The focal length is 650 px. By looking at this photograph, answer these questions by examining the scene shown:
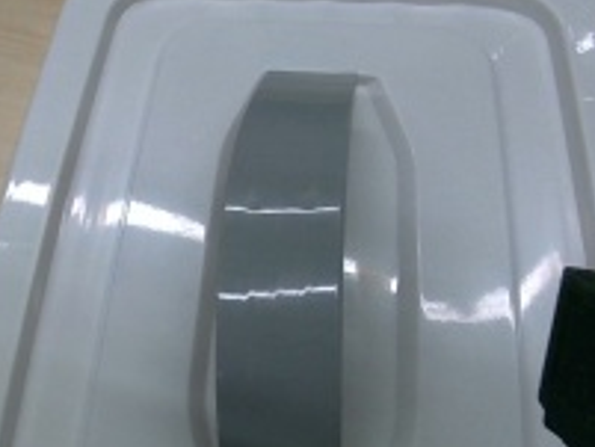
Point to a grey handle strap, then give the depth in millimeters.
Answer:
[297,318], 127 millimeters

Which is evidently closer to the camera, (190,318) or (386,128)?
(190,318)

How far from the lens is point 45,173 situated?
178 millimetres

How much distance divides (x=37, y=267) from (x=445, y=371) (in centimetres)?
11.0

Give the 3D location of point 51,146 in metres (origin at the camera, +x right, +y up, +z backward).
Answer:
(-0.073, 0.023, -0.182)

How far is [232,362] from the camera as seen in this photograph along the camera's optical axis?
0.416 ft

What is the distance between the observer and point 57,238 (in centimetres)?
17.6

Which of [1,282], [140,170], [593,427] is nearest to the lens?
[593,427]

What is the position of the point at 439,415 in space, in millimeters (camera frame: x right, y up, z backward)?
(33, -47, -163)

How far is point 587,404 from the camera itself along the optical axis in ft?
0.280

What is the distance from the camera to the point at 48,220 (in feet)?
0.568

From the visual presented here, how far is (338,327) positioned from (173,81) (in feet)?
0.355

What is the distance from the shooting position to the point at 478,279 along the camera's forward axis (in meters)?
0.180

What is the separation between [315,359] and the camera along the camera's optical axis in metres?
0.126

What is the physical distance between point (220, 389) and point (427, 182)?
94 millimetres

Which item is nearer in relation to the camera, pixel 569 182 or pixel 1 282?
pixel 1 282

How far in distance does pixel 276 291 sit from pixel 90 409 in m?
0.065

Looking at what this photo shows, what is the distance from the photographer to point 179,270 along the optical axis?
0.574 ft
